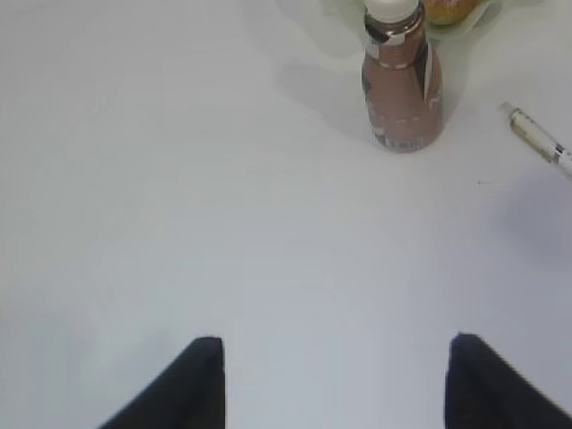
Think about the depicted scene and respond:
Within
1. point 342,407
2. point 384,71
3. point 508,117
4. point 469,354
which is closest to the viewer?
point 469,354

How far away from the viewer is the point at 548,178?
1.475ft

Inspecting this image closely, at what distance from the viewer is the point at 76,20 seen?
2.079ft

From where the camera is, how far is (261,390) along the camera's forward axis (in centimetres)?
44.8

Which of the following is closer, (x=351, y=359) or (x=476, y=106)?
(x=351, y=359)

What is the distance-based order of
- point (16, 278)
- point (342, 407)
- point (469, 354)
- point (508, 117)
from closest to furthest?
1. point (469, 354)
2. point (342, 407)
3. point (508, 117)
4. point (16, 278)

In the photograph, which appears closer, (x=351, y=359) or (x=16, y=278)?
(x=351, y=359)

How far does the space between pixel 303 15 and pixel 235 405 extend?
1.143 feet

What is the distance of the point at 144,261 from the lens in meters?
0.513

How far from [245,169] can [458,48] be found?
20.8 centimetres

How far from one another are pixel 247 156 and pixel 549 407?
0.448m

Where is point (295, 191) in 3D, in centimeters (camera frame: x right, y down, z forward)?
(0.8, -1.9, 50.0)

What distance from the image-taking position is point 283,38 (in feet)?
1.838

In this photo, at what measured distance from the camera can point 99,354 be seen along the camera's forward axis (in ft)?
1.616

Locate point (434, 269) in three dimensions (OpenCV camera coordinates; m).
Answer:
(0.111, 0.041, 0.447)

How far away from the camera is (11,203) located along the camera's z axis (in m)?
0.569

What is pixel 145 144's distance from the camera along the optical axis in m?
0.556

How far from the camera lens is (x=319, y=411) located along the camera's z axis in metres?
0.432

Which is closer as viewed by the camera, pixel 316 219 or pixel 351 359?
pixel 351 359

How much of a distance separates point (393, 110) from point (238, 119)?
0.164m

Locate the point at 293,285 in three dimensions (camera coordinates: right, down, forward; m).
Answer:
(0.006, 0.056, 0.471)

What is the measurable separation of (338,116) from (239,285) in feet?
0.545

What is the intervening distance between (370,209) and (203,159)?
0.514ft
